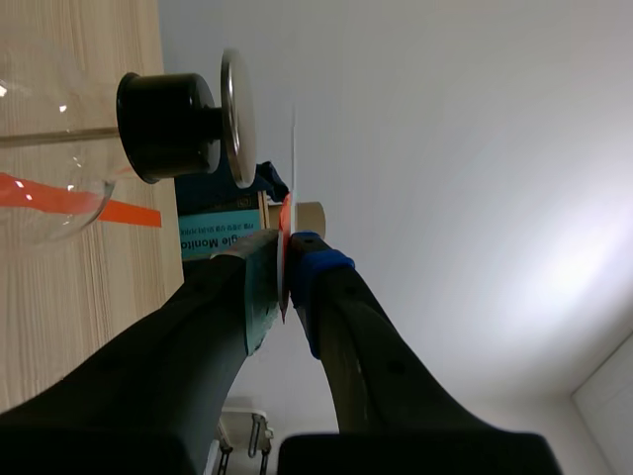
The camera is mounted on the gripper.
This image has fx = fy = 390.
Camera-to-pixel <357, 51> range?
Answer:
86.8 cm.
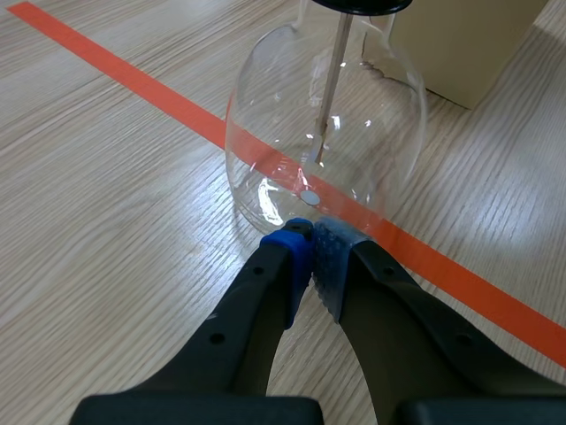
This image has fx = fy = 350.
Camera-to-pixel <25, 381> range?
Answer:
14.7 cm.
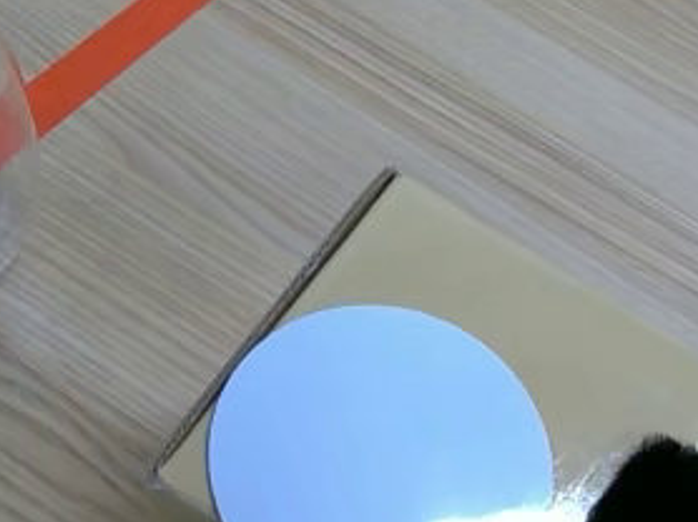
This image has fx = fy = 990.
Camera-to-pixel <257, 204> range?
Answer:
36.1 cm.
